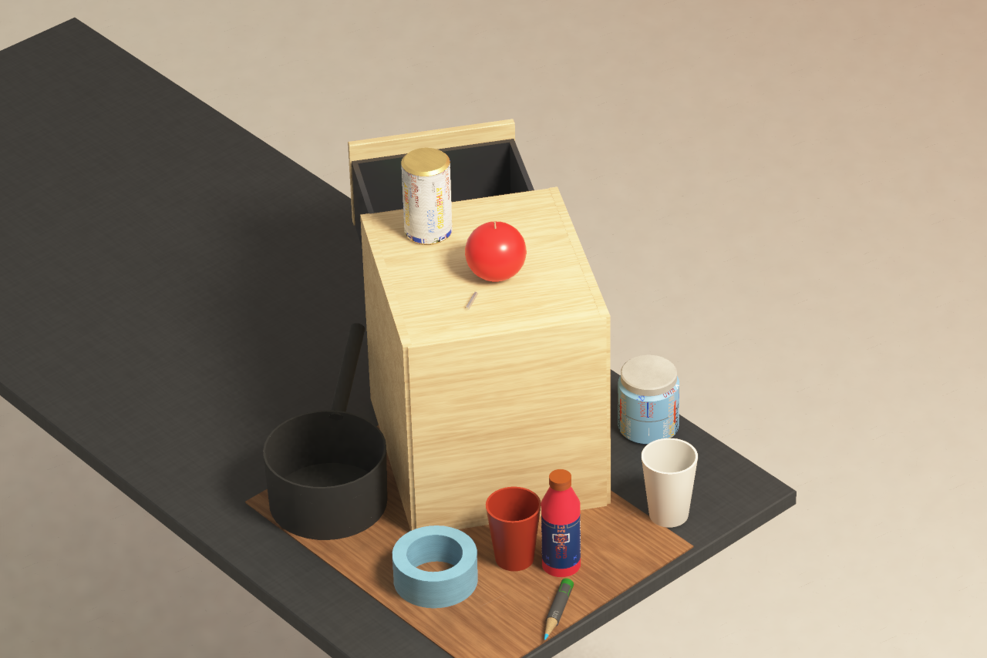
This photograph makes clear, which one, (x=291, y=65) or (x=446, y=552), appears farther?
(x=291, y=65)

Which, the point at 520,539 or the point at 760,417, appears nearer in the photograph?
the point at 520,539

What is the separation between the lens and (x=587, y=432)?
4569 mm

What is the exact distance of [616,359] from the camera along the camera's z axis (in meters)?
6.222

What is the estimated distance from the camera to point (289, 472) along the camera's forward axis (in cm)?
471.7

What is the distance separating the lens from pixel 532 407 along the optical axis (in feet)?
14.838

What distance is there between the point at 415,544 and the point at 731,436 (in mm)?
1592

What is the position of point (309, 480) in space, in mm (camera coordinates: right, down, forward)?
(-258, 213, 4708)

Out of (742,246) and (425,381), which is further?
(742,246)

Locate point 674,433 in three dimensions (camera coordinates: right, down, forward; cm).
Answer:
(25.7, 14.9, 476.9)

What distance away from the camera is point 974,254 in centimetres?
645.9

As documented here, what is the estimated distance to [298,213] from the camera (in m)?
5.238

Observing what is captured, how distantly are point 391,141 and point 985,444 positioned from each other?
1.625 meters

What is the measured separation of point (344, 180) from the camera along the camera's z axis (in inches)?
263.96

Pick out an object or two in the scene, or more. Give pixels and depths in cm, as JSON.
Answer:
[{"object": "jar", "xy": [648, 399], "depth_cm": 471.0}, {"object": "pot", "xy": [328, 464], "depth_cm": 473.4}]

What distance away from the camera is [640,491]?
468.2cm

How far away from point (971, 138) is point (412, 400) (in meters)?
2.588

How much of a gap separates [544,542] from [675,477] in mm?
201
